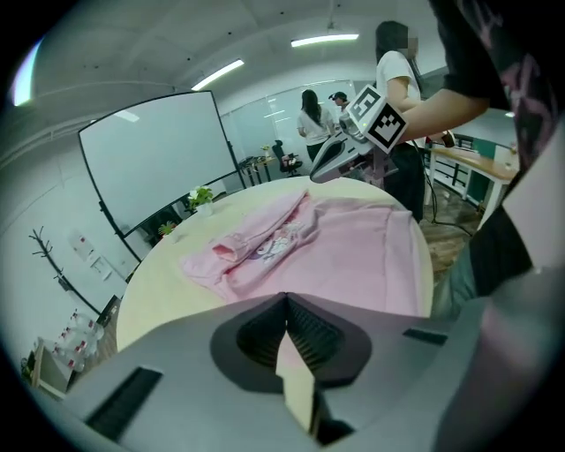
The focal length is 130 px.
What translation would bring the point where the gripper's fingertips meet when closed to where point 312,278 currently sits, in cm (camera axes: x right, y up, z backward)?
(3.9, -2.5, -8.6)

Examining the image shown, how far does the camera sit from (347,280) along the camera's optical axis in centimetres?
17.3

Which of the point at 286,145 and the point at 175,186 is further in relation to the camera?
the point at 286,145

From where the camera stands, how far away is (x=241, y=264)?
26.1cm

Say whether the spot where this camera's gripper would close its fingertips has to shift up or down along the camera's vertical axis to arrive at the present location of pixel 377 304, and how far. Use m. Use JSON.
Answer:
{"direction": "down", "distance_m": 0.041}

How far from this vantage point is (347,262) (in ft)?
0.645

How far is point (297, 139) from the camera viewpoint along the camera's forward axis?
3070 millimetres

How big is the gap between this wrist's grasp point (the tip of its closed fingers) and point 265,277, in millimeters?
119

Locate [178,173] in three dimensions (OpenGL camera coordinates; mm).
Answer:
(-848, 447, -880)

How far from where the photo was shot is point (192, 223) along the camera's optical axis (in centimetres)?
58.4

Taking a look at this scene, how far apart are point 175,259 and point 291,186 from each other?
0.568 m

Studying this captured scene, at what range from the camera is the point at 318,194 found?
1.532 feet

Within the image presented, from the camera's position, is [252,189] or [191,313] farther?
[252,189]

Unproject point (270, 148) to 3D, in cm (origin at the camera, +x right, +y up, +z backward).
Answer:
(-31.5, 206.9, -315.6)

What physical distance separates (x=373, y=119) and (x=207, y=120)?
1413mm

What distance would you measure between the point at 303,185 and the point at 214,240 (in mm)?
439

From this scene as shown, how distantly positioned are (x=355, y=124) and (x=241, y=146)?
409.4cm

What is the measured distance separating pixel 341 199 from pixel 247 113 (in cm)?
405.3

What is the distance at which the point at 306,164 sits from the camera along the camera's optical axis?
3404 millimetres

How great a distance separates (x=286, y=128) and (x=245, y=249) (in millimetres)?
3755

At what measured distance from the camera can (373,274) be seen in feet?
0.533

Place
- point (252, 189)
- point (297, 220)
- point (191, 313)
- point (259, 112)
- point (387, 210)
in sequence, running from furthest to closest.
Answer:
point (259, 112)
point (252, 189)
point (297, 220)
point (387, 210)
point (191, 313)

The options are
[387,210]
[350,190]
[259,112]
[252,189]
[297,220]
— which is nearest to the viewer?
[387,210]

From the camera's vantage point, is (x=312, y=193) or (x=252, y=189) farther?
(x=252, y=189)

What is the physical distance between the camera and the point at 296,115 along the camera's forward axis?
2738 mm

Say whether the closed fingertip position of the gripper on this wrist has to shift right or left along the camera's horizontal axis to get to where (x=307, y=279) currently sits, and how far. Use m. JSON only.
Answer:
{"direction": "right", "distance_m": 0.031}

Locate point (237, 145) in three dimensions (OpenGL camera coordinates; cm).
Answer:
(-131.9, 240.1, -337.6)
